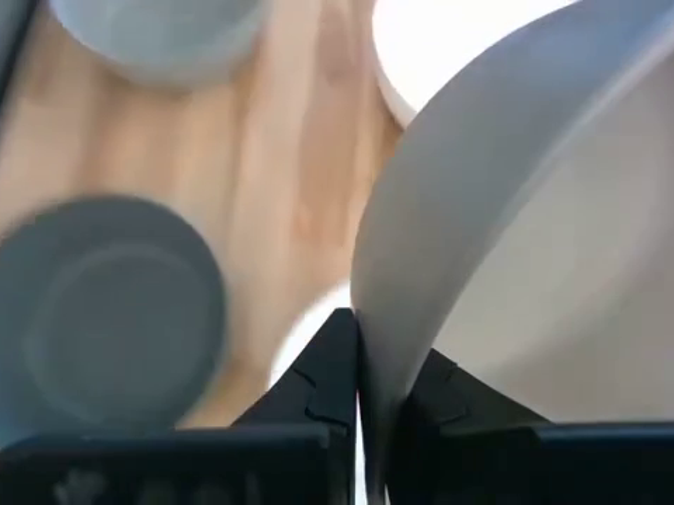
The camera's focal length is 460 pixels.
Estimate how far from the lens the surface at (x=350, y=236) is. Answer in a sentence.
I'd say 0.340 meters.

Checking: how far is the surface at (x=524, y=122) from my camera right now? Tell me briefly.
Estimated at 0.064 meters.

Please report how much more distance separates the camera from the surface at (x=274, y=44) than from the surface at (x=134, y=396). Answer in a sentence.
The surface at (x=274, y=44) is 0.088 meters farther back.

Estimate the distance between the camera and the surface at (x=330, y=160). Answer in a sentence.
It's roughly 0.355 meters from the lens.

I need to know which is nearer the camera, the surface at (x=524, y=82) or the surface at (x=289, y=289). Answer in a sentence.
Pretty sure it's the surface at (x=524, y=82).

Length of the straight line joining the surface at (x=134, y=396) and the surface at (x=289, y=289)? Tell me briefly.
Looks like 0.123 meters.

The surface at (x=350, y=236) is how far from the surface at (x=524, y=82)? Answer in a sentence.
My estimate is 0.270 meters.

